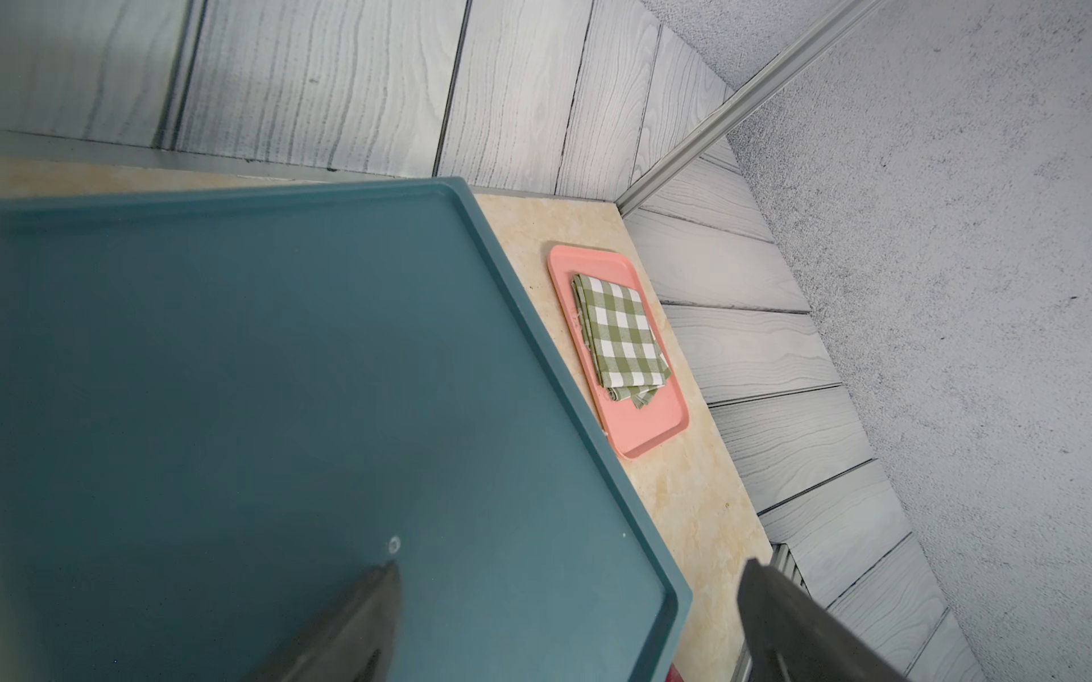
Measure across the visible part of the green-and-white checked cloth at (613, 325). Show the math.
True size ≈ 19.5 cm
Opposite edges: (594, 278), (646, 403)
Apparent size = √((646 − 594)² + (403 − 278)²) = 135 px
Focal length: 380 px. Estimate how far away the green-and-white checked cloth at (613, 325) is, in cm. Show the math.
Depth = focal length × true size / apparent size = 380 × 19.5 / 135 = 54.9 cm
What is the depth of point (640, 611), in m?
0.152
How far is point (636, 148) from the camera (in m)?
0.638
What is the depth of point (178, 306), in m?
0.092
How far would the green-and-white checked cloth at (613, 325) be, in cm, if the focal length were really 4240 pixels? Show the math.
Depth = focal length × true size / apparent size = 4240 × 19.5 / 135 = 612.4 cm
